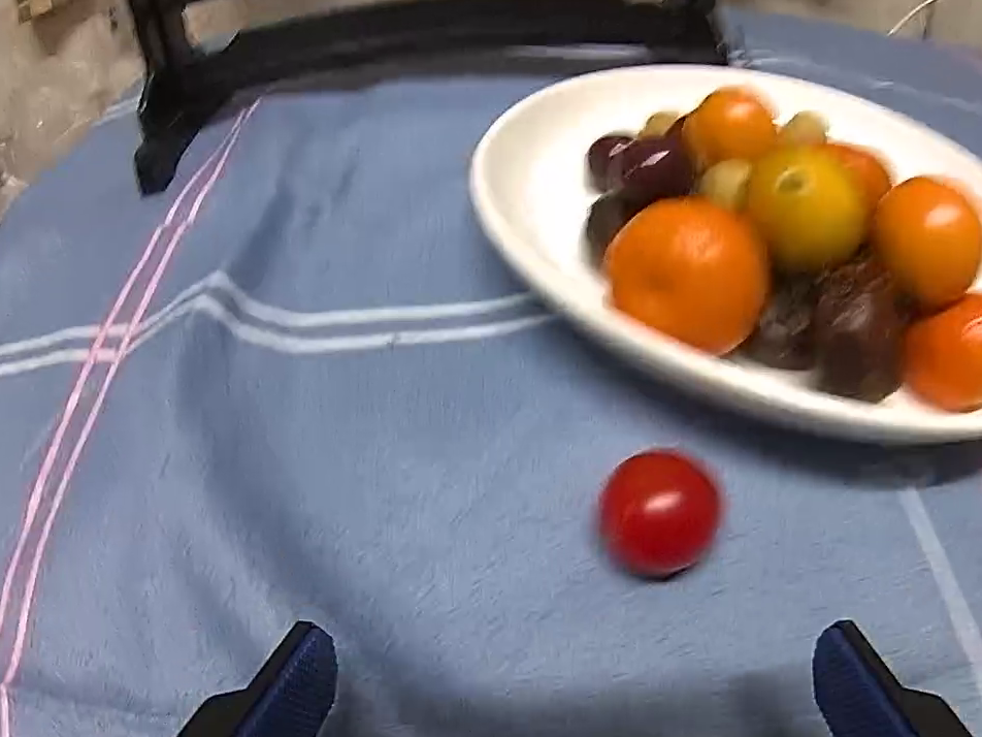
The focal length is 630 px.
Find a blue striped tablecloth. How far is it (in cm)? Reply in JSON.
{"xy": [333, 441], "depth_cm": 17.3}
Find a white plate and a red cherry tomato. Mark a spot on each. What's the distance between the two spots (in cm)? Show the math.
White plate: at (522, 193), depth ~ 22.8 cm
Red cherry tomato: at (659, 511), depth ~ 14.1 cm
Difference in the image plane ~ 12.0 cm
Depth difference = 22.8 - 14.1 = 8.7 cm
Distance = sqrt(difference in the image plane**2 + depth difference**2) = sqrt(12.0**2 + 8.7**2) = 14.8 cm
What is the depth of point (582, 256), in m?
0.216
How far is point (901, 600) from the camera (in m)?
0.150
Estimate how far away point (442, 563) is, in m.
0.153
